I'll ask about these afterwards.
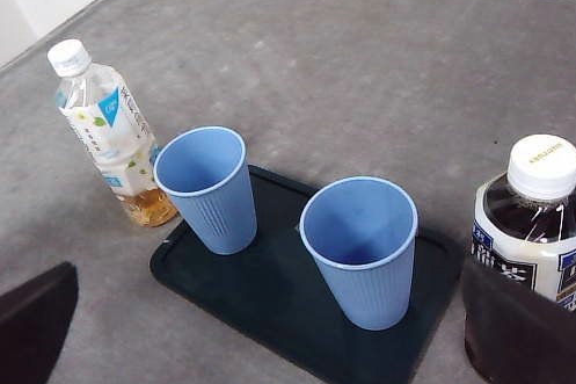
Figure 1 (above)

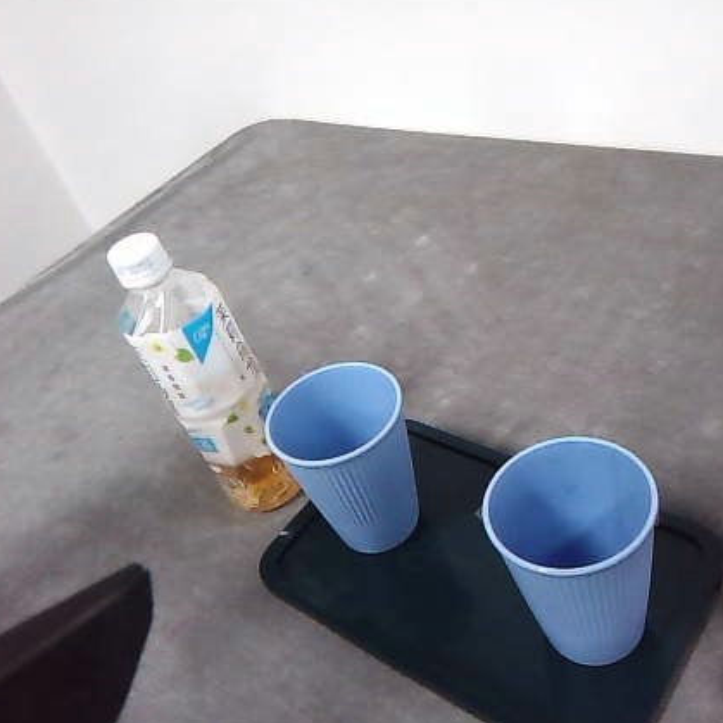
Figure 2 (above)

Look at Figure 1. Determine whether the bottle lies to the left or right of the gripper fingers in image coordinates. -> left
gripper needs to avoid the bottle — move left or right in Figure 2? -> right
